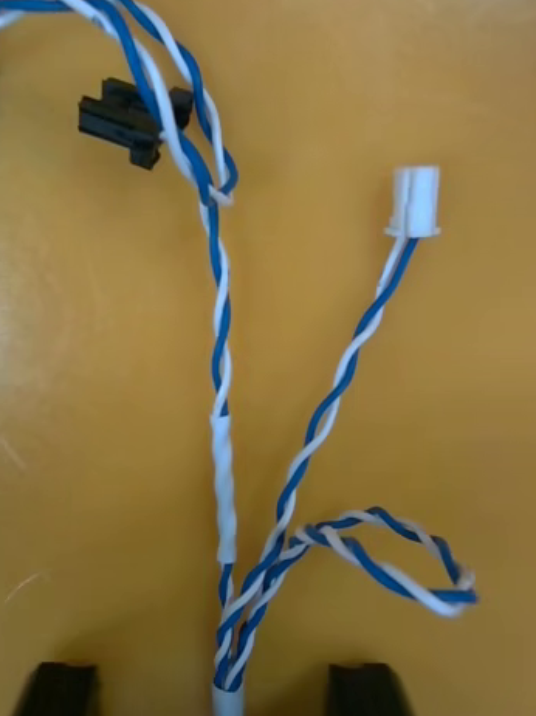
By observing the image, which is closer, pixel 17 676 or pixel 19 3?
pixel 19 3

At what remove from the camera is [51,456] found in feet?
0.28

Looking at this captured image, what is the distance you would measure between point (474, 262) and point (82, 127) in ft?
0.17

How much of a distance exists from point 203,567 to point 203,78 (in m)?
0.07

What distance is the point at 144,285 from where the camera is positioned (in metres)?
0.08

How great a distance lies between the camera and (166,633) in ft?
0.31

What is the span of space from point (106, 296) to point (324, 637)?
63mm

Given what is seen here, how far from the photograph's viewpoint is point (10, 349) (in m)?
0.08

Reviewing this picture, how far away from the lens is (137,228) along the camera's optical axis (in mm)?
80

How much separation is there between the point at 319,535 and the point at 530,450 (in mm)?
32

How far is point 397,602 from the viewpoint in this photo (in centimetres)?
9.5

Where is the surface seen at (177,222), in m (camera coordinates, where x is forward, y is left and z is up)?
(0.080, 0.012, 0.018)

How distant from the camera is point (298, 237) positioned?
0.267 ft

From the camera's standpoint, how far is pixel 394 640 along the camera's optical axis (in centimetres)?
9.7

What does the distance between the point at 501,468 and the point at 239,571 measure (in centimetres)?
4.2

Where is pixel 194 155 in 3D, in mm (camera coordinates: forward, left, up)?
(67, 8, 22)

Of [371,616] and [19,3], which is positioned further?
[371,616]

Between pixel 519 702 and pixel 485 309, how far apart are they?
6.6cm

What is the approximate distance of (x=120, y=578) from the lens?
0.302 feet

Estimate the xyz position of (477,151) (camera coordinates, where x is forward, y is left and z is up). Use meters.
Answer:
(0.080, -0.026, 0.026)

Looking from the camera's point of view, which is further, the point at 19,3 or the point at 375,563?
the point at 375,563
